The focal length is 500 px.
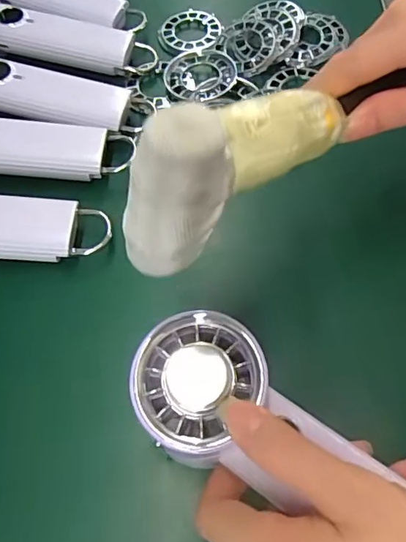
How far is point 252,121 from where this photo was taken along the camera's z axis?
0.627ft

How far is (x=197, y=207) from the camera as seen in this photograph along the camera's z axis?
17.6 centimetres

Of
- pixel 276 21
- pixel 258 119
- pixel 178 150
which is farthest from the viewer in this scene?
pixel 276 21

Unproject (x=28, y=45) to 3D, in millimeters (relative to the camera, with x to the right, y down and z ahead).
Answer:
(-143, -183, 391)

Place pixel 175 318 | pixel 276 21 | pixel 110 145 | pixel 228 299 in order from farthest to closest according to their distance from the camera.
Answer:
pixel 276 21 > pixel 110 145 > pixel 228 299 > pixel 175 318

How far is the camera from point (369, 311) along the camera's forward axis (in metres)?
0.319

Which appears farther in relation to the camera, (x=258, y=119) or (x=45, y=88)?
(x=45, y=88)

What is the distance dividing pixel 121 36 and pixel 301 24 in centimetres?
15.5

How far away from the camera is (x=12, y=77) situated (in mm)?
361

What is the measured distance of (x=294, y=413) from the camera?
0.839 feet

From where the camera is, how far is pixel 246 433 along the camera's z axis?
21.9cm

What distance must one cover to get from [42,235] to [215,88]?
179 millimetres

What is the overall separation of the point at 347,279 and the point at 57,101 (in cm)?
24.2

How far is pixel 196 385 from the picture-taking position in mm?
242

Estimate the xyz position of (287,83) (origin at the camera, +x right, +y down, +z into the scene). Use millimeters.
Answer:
(70, -153, 394)

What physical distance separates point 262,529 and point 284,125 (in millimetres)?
159

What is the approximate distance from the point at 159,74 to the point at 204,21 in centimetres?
7.8

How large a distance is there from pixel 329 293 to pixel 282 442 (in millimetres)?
134

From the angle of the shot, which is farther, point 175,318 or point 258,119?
point 175,318

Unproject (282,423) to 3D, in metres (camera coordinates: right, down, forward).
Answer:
(0.033, 0.061, 0.219)

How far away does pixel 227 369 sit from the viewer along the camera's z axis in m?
0.244

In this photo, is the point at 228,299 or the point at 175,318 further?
the point at 228,299

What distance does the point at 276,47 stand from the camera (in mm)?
398
